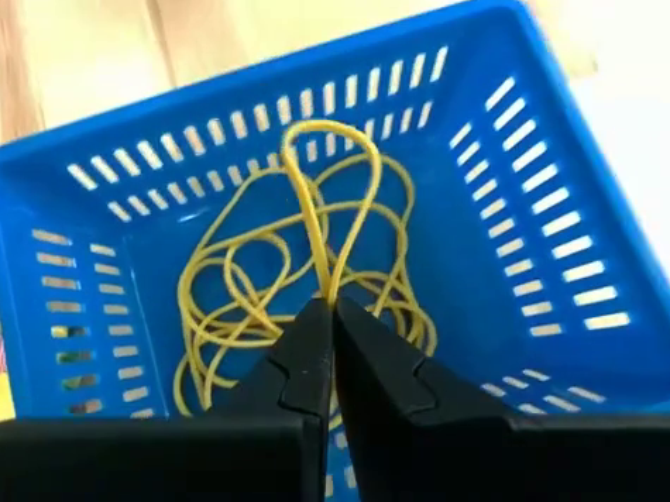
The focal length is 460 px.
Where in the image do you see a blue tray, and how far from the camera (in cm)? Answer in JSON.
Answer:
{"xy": [581, 301], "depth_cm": 13.3}

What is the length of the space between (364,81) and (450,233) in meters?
0.063

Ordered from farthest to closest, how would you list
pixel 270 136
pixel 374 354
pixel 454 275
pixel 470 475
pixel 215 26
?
pixel 215 26 → pixel 454 275 → pixel 270 136 → pixel 374 354 → pixel 470 475

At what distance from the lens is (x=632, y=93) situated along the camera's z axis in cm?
18.5

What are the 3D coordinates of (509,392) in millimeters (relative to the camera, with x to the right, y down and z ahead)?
(52, 42, 142)

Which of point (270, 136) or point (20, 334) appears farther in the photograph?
point (270, 136)

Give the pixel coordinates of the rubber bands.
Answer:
(313,264)

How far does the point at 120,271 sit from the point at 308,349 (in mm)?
104

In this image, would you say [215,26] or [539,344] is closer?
[539,344]

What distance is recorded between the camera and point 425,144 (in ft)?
0.563

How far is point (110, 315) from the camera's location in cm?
14.0

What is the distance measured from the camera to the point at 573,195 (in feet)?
0.408

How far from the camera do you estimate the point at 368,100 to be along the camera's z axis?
5.70 inches

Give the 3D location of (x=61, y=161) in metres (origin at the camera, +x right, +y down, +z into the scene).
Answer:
(-0.075, -0.025, 0.119)

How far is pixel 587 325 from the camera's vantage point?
13.3 centimetres

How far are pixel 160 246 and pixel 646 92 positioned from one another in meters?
0.194

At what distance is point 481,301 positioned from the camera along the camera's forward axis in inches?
6.38

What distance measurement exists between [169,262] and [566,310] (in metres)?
0.129

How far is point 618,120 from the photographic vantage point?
18.3cm

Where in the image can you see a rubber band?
[327, 207]
